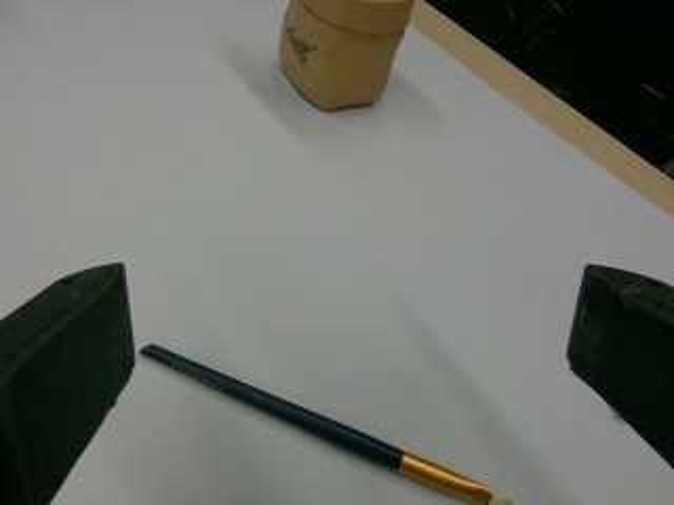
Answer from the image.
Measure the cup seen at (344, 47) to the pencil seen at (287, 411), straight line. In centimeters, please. 21.4
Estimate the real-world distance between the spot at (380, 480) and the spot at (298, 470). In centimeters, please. 3.1
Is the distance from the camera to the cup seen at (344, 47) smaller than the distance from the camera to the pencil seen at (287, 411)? nope
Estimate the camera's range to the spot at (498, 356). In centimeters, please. 21.6
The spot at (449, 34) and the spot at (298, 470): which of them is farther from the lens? spot at (449, 34)
